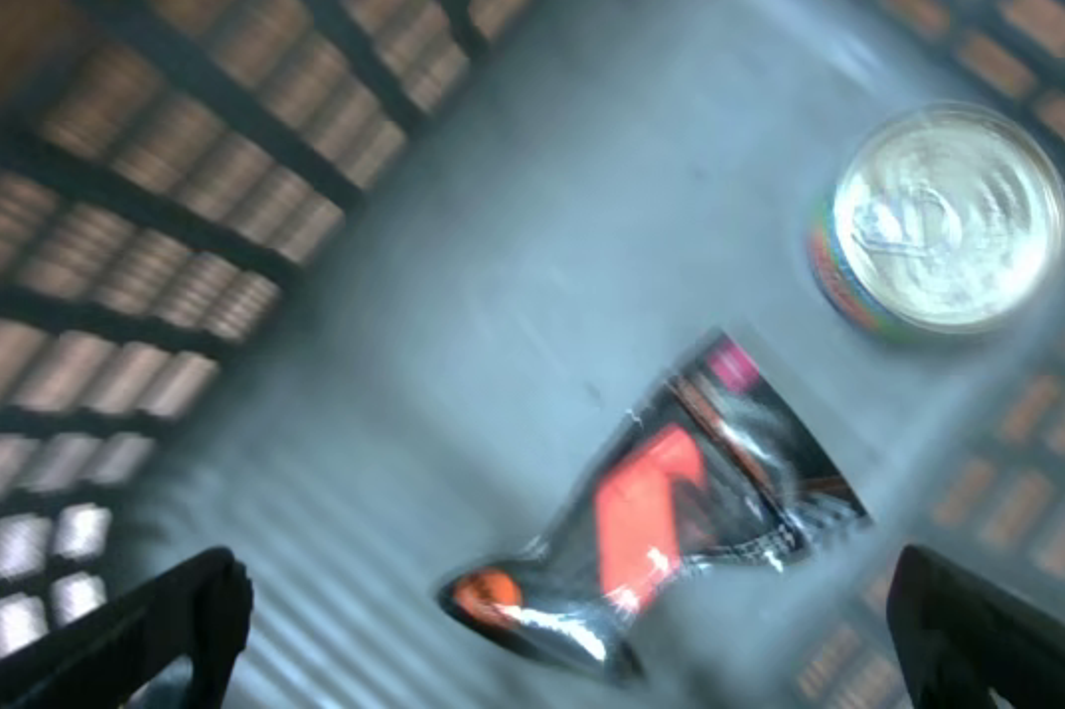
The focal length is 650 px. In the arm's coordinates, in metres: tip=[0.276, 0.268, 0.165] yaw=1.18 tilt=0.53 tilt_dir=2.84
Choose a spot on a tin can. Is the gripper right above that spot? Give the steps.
Tin can: pixel (940, 235)
Where the gripper would land: (586, 471)
Gap right in the image ≈ 0.136 m
Gap up in the image ≈ 0.091 m
Image right, in the arm's axes = (cos(yaw), sin(yaw)) = (cos(1.18), sin(1.18)) = (0.381, 0.925)
Image up, in the arm's axes = (-sin(yaw), cos(yaw)) = (-0.925, 0.381)
Move = gap right × image right + gap up × image up = 0.136 × (0.381, 0.925) + 0.091 × (-0.925, 0.381) = (-0.032, 0.160) m
Target = tip + move = (0.276, 0.268) + (-0.032, 0.160) = (0.244, 0.428) m
Distance to move = √((-0.032)² + 0.160²) = 0.163 m
Lined up (within 0.02 m)? 0.163 ≥ 0.02, so no
